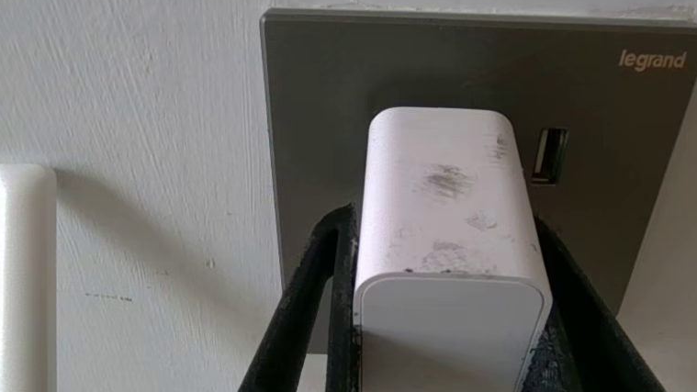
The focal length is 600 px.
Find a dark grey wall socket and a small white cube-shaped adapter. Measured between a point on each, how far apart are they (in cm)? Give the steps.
Dark grey wall socket: at (618, 152), depth ≈ 12.9 cm
Small white cube-shaped adapter: at (446, 282), depth ≈ 9.0 cm
Difference across the image ≈ 4.9 cm
Depth difference = 12.9 - 9.0 = 3.9 cm
Distance = sqrt(difference across the image^2 + depth difference^2) = sqrt(4.9^2 + 3.9^2) = 6.3 cm
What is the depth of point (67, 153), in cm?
14.0
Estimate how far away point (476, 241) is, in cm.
9.5
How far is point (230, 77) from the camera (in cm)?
12.9
